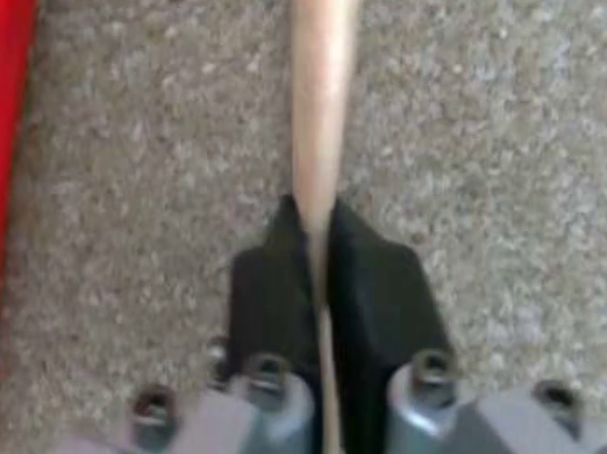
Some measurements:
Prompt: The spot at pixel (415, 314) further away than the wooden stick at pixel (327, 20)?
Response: no

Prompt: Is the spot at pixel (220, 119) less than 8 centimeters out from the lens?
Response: no

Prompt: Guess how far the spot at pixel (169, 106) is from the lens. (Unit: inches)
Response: 5.3 inches

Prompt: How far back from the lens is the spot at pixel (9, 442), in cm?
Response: 14.0 centimeters

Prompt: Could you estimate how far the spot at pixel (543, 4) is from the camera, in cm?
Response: 13.7 centimeters

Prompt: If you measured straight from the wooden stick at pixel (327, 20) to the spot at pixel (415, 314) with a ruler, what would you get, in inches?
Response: 2.2 inches

